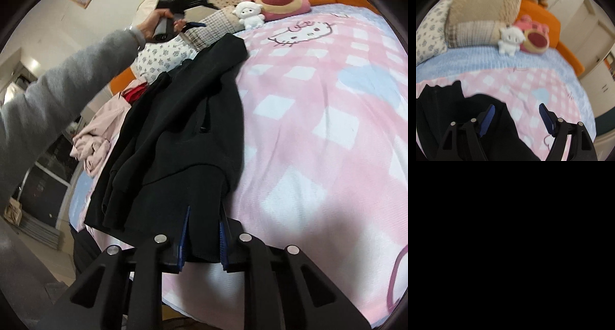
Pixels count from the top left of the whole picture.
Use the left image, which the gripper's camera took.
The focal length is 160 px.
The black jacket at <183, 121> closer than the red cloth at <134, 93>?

Yes.

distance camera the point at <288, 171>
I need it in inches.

3.9 in.

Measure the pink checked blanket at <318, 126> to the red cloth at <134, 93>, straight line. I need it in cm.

89.5 cm.

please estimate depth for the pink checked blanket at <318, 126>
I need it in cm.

9.7 cm.

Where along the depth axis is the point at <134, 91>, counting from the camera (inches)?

29.5 in.

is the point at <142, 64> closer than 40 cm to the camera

No.

